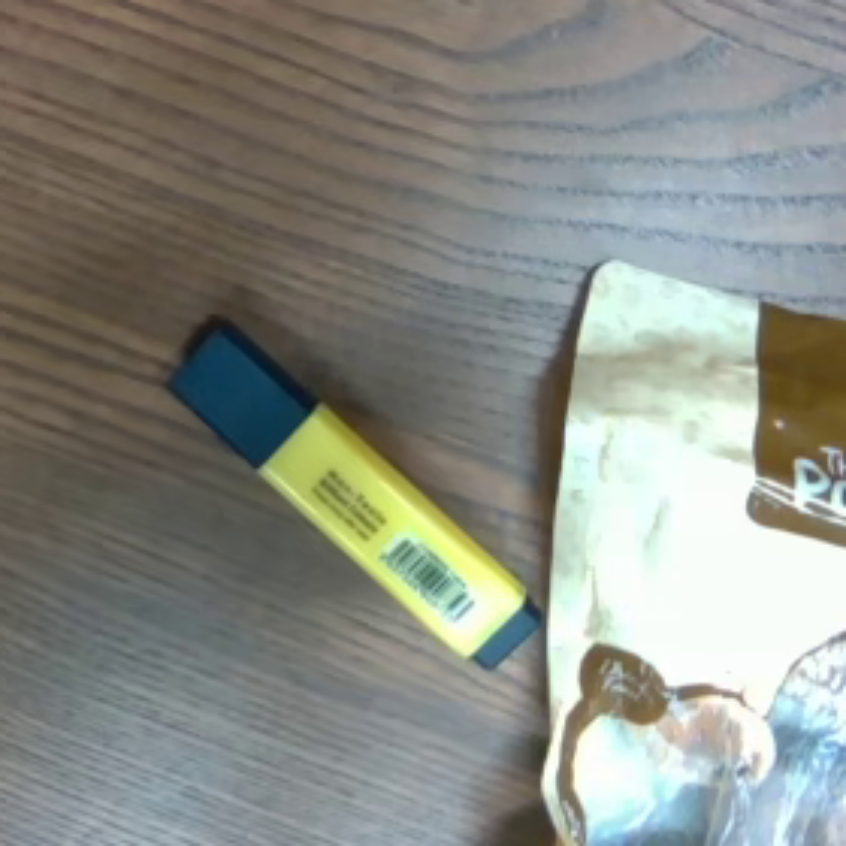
| the yellow highlighter near (240, 391) maximum length | 12 cm. |
| the yellow highlighter near (240, 391) range from camera | 25 cm. |
